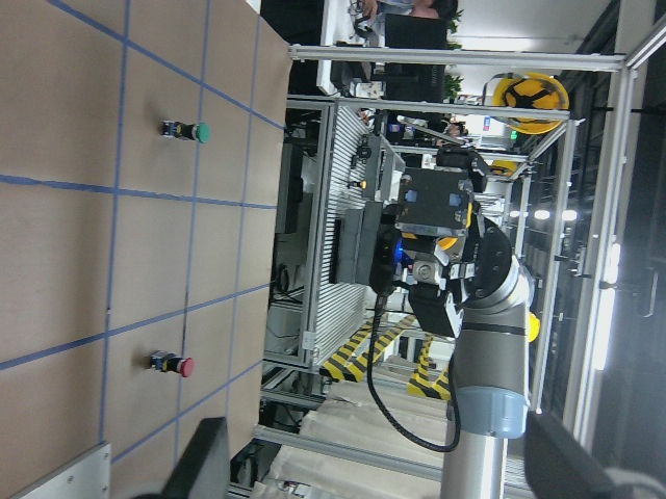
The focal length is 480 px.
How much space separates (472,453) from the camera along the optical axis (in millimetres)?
494

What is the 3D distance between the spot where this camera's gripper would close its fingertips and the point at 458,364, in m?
0.37

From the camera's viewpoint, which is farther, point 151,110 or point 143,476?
point 143,476

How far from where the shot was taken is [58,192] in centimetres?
68.1

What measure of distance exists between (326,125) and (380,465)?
1.34 meters

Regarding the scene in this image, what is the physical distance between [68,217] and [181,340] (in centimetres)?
42.9

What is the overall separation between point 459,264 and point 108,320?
0.66m

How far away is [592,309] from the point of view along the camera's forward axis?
1.40m

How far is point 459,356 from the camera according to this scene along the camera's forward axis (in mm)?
504

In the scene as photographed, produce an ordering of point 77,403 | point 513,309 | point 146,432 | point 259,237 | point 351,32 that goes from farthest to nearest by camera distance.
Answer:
point 351,32
point 259,237
point 146,432
point 77,403
point 513,309

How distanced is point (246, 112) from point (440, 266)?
0.98 m

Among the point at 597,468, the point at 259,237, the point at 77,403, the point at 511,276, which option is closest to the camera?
the point at 597,468

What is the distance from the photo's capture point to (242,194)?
1.25 metres

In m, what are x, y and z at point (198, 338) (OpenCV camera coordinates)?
(-0.320, 0.202, 1.122)

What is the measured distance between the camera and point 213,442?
13.0 centimetres

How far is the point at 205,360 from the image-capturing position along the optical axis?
117.1 cm

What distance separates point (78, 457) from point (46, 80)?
0.58m

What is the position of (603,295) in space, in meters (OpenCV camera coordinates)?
(0.778, 0.129, 1.405)

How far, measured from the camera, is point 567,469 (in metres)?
0.12

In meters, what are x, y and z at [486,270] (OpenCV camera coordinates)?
(0.132, 0.017, 0.422)

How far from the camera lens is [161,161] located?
904 mm

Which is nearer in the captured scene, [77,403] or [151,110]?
[77,403]

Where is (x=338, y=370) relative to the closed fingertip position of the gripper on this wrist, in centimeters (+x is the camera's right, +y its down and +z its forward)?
(0.0, 47.0, 197.0)

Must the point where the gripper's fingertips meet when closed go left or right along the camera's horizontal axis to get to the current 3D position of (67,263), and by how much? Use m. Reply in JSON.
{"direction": "left", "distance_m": 0.410}

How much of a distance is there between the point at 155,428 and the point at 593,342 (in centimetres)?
120.0

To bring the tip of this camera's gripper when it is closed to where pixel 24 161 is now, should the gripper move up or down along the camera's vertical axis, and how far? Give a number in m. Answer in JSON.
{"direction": "up", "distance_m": 0.173}

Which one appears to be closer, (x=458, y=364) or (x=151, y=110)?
(x=458, y=364)
